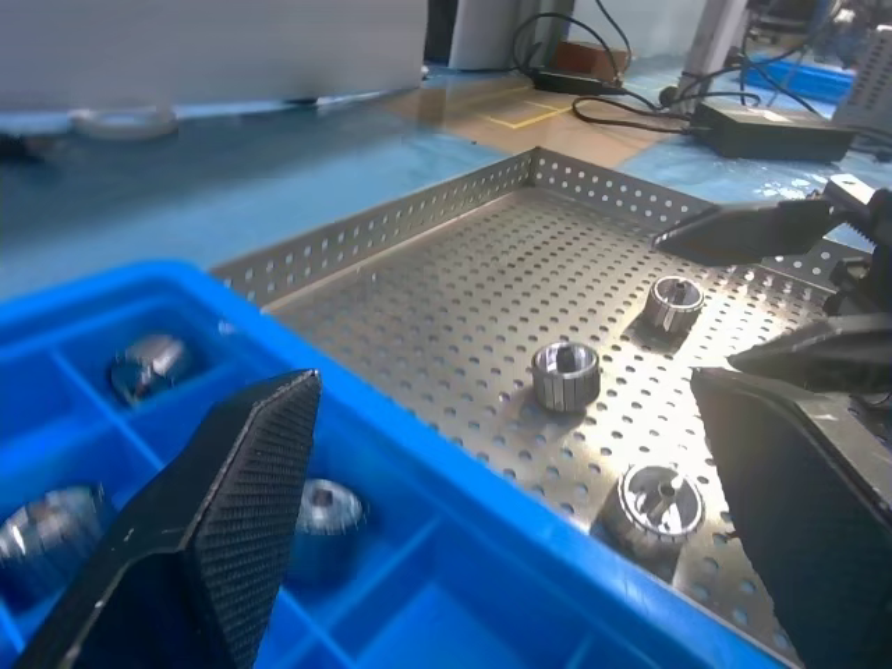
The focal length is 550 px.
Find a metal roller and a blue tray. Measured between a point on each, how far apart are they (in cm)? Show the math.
Metal roller: at (565, 365), depth ~ 29.4 cm
Blue tray: at (549, 581), depth ~ 15.9 cm
Offset in the image plane ~ 6.5 cm
Depth offset = 29.4 - 15.9 = 13.5 cm
Total distance = sqrt(offset in the image plane**2 + depth offset**2) = sqrt(6.5**2 + 13.5**2) = 15.0 cm
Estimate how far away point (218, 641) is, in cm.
6.3
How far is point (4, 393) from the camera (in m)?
0.209
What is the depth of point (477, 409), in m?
0.286
